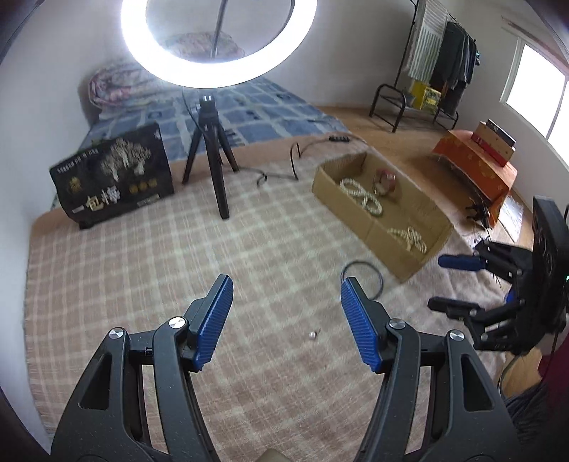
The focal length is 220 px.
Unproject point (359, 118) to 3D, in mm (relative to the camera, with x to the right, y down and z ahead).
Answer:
(658, -945, 1714)

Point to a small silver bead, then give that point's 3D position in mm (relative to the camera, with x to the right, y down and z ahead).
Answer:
(312, 334), at (35, 140, 254)

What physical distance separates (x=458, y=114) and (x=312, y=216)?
3.21 metres

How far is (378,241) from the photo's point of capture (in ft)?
1.07

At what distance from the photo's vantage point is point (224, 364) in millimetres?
217

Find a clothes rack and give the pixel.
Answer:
(441,60)

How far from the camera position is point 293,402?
0.20 m

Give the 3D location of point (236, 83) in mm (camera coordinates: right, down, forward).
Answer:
(-69, -200, 261)

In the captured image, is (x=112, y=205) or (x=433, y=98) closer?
(x=112, y=205)

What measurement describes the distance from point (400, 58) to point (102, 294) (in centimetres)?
275.9

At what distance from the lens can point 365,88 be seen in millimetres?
1782

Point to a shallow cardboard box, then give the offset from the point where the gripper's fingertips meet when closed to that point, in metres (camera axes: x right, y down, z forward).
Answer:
(432,209), offset (0.304, -0.065, 0.248)

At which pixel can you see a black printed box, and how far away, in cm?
(113,174), 28.9 cm

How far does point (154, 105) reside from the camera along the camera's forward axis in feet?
2.45

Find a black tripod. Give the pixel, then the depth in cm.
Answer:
(213, 156), 32.4 cm

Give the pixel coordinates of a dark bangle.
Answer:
(361, 275)

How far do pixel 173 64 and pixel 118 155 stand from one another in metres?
0.18

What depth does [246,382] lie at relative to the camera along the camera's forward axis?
20.6cm

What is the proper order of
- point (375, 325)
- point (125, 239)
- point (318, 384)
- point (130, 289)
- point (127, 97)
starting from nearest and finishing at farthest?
point (375, 325), point (318, 384), point (130, 289), point (125, 239), point (127, 97)

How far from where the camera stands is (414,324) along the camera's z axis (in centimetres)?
27.1

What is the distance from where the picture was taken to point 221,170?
34.2 cm

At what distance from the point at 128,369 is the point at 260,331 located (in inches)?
8.67
